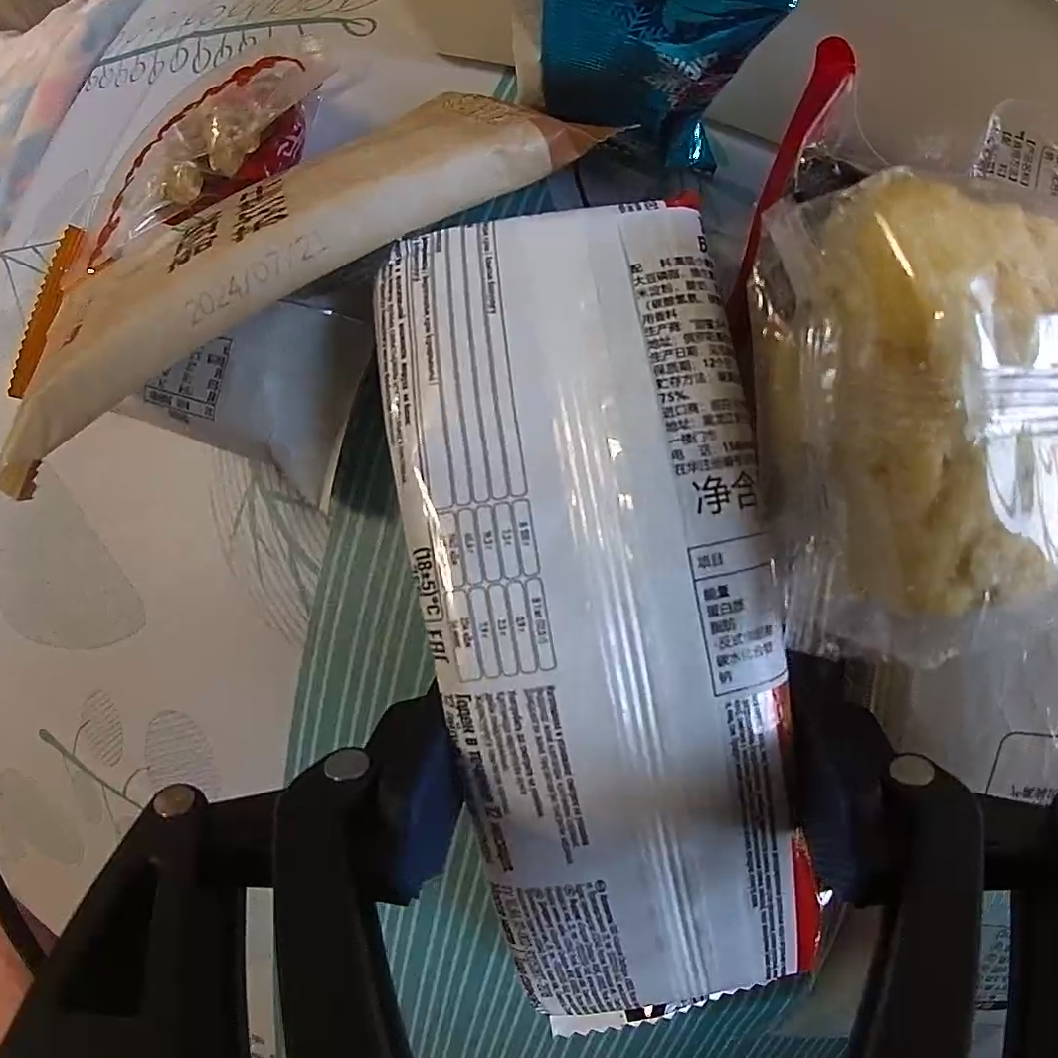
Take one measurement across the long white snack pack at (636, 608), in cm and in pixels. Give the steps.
True span ≈ 5.1 cm
Endpoints: (429, 647), (775, 582)
Span in pixels = √((775 - 429)² + (647 - 582)²) = 352 px
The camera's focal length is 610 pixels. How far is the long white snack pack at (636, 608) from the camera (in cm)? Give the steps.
Distance from the camera = focal length · true span / span in pixels = 610 · 5.1 / 352 = 8.8 cm
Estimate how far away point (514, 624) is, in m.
0.084
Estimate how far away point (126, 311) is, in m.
0.082
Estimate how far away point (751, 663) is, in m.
0.085
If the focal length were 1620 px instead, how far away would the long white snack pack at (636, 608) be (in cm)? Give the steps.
Distance from the camera = focal length · true span / span in pixels = 1620 · 5.1 / 352 = 23.5 cm
